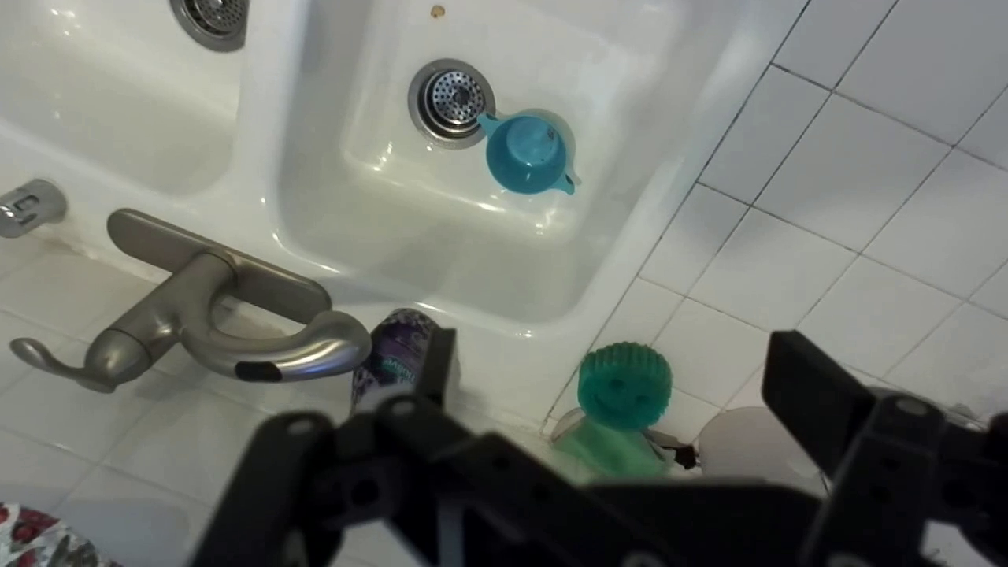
Input: Which side of the worktop seen at 796,267 would I tap, right or left as seen in the image, to move it farther from the tap seen at 170,316?
Output: left
Input: If I drag the tap seen at 170,316 straight toward the drain seen at 459,96, which way does it move in the image, right or left?
Output: right
Input: If a spotlight sweeping sideways lit the drain seen at 459,96 first and then the green sponge seen at 624,388, which way was it moving, left or right?
Output: right
